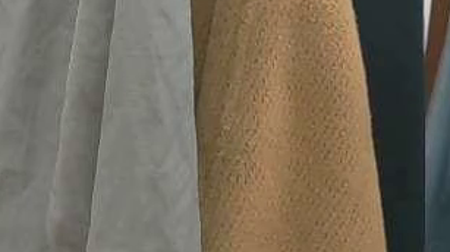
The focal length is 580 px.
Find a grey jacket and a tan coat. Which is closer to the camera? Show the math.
Grey jacket: at (72, 125), depth ≈ 30.2 cm
Tan coat: at (283, 81), depth ≈ 34.3 cm
Depths: 30.2 < 34.3
Closer to the camera: grey jacket
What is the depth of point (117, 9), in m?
0.283
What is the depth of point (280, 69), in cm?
34.1
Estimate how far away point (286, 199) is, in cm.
35.6
